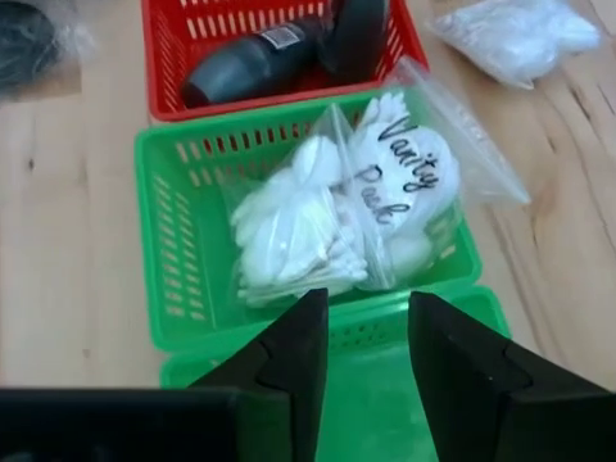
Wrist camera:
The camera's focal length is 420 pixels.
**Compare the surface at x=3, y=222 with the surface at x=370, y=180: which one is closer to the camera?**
the surface at x=370, y=180

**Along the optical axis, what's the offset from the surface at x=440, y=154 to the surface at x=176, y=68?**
~74 mm

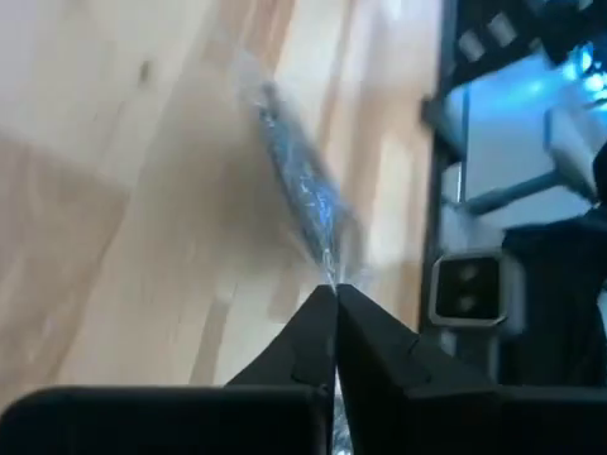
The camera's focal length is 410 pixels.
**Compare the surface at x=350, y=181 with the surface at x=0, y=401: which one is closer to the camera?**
the surface at x=0, y=401

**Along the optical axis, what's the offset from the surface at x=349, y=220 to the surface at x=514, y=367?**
~425 mm

